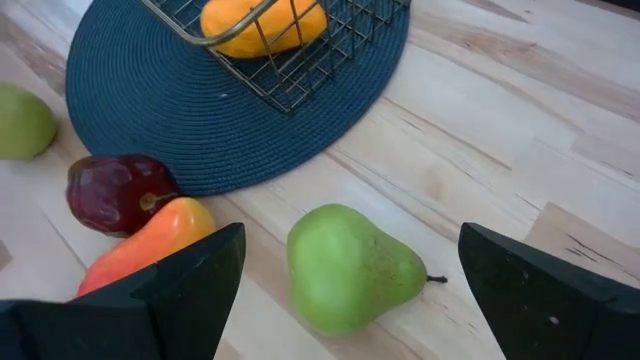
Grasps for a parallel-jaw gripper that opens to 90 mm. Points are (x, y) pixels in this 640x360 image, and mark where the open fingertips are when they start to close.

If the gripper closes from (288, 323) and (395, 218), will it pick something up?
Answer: Yes

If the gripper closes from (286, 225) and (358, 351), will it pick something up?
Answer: Yes

